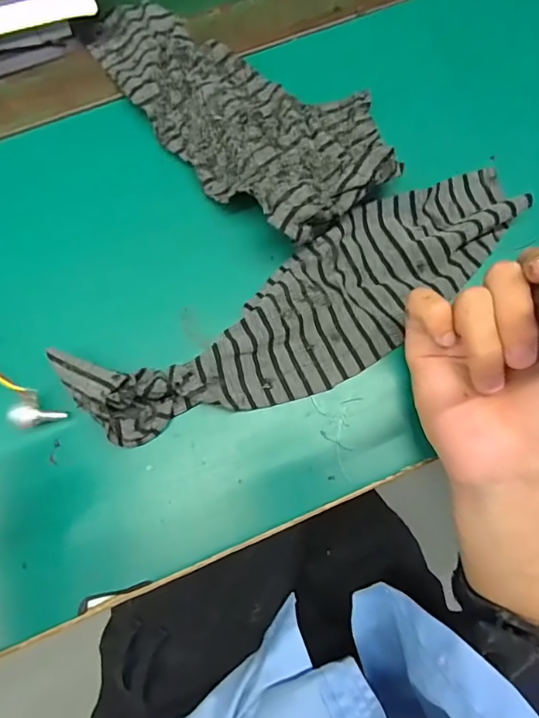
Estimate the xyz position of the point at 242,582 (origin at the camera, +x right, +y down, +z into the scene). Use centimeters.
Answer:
(-2.0, 17.1, 36.1)

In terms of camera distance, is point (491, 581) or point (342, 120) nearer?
point (491, 581)

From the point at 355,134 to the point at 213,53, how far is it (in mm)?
113

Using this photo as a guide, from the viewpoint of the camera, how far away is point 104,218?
320 millimetres

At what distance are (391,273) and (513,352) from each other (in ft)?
0.315

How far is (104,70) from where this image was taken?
32.7 centimetres

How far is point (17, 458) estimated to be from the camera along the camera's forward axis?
31.4 cm

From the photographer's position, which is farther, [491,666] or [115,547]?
[115,547]

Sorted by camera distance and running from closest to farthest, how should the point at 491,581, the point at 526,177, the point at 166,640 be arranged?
the point at 491,581, the point at 166,640, the point at 526,177

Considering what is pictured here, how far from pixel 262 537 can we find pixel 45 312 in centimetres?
20.1

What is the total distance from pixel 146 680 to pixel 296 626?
116mm

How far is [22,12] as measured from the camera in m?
0.304

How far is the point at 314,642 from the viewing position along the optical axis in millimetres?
386

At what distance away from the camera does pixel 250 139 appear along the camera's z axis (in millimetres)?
304

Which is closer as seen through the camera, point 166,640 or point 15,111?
point 15,111

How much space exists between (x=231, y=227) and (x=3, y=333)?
162mm

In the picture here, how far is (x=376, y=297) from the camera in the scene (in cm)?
29.1

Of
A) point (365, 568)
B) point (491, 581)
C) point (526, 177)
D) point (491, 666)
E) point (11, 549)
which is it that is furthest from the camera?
point (526, 177)

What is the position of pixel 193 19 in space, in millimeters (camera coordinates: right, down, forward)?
(-55, -244, 336)

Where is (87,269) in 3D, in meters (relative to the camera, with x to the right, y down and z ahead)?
(-0.124, -0.061, 0.319)

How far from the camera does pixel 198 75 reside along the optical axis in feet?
1.057

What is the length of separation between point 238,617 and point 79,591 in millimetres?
117

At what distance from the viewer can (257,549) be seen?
1.220 feet
